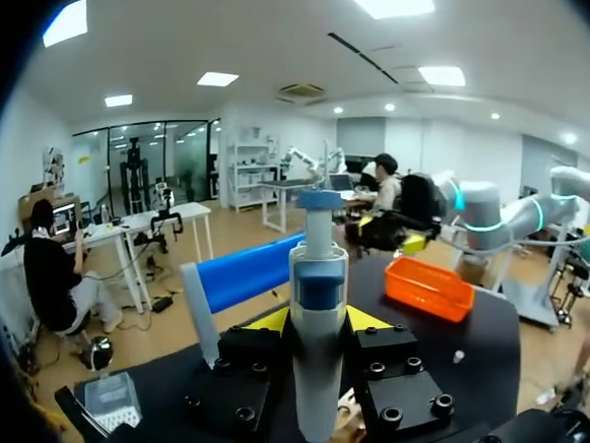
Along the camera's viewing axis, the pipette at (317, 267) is 0.09 m out.
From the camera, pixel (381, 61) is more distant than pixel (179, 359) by 1.76 m.
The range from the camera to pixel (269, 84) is 3.45 m.
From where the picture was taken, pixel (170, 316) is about 1.45 m away.
